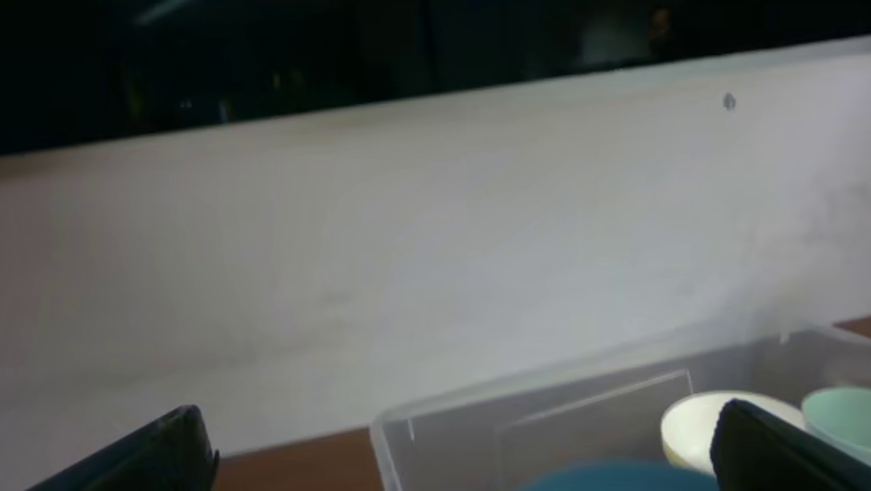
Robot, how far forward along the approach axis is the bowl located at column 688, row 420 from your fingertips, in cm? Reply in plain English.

The forward distance from the fingertips along the tool axis to the bowl located at column 688, row 420 is 27.6 centimeters.

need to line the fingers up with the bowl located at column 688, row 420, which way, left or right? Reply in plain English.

With respect to the fingers, the bowl located at column 688, row 420 is located on the right.

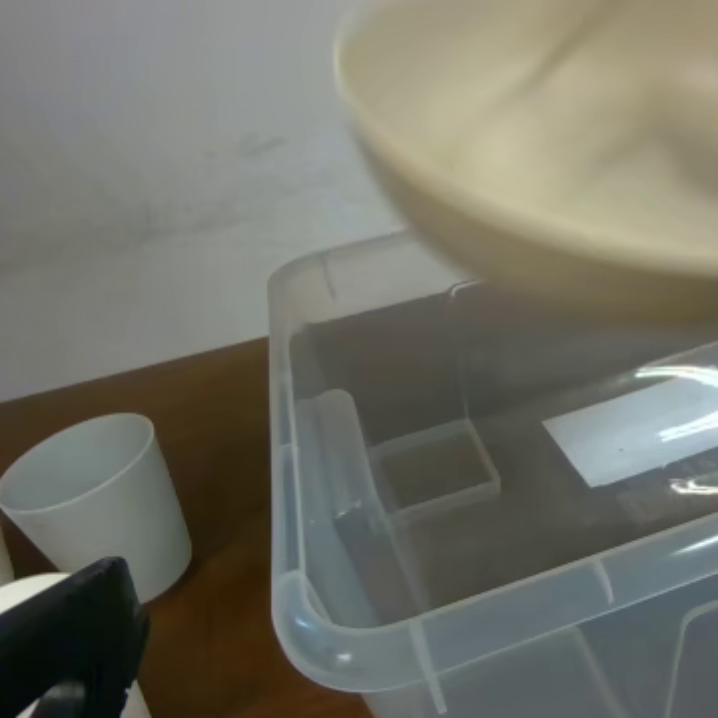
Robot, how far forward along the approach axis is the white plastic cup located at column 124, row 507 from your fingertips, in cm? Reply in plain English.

The forward distance from the fingertips along the tool axis to the white plastic cup located at column 124, row 507 is 17.5 centimeters.

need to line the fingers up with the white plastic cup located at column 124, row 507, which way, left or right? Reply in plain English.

With respect to the fingers, the white plastic cup located at column 124, row 507 is located on the left.

